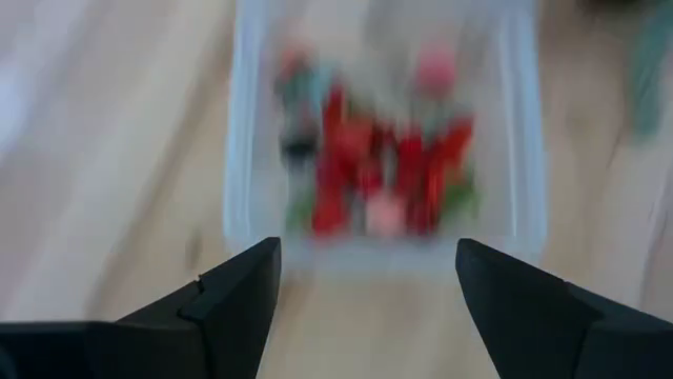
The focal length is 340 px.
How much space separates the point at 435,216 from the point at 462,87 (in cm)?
11.7

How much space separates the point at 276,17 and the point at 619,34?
12.01 inches

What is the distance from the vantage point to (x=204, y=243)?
0.882ft

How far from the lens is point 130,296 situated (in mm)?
252

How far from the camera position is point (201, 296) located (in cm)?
6.7

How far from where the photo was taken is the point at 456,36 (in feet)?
0.99

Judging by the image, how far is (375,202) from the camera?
10.07 inches

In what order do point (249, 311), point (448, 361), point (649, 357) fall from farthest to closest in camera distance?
point (448, 361), point (249, 311), point (649, 357)

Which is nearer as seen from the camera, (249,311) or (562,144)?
(249,311)

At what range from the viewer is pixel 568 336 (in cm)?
6.2

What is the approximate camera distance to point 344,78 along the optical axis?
277 millimetres

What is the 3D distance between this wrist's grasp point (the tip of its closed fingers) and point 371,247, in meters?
0.14

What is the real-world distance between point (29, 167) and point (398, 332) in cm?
31.4

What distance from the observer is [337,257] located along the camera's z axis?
24.9 centimetres

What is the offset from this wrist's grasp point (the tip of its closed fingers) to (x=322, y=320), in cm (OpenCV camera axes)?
(-2.2, 7.0, 12.9)

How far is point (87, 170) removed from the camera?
27.5cm

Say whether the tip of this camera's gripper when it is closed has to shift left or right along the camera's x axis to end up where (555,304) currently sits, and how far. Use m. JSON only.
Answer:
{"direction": "right", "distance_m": 0.032}

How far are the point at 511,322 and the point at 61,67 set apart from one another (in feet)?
1.26

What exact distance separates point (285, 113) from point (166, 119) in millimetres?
112

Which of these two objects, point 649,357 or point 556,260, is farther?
point 556,260

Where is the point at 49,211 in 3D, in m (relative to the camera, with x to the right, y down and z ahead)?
(-0.227, 0.014, 0.263)

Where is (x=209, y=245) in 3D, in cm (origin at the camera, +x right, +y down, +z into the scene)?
(-10.2, 4.2, 26.9)

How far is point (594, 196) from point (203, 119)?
33.4 cm

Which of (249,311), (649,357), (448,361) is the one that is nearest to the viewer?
(649,357)

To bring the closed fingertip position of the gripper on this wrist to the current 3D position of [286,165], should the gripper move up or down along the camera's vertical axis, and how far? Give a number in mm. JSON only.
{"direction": "up", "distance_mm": 40}

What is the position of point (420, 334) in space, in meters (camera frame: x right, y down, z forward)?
(0.057, 0.100, 0.240)

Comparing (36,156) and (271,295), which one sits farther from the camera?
(36,156)
